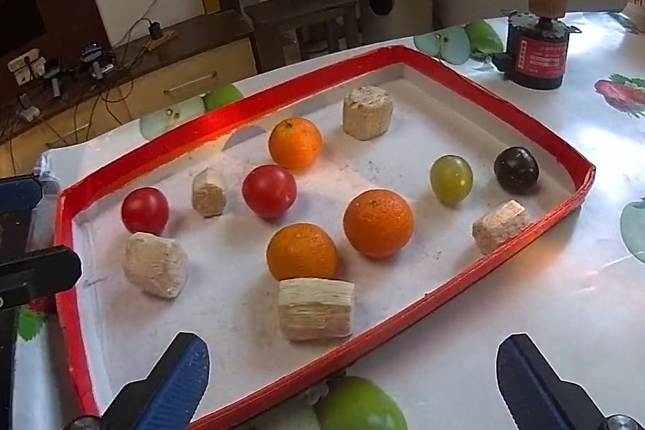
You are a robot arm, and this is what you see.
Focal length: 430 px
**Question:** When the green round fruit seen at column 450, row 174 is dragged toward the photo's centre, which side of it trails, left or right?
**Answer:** right

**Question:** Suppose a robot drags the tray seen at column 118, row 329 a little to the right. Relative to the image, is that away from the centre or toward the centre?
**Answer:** toward the centre

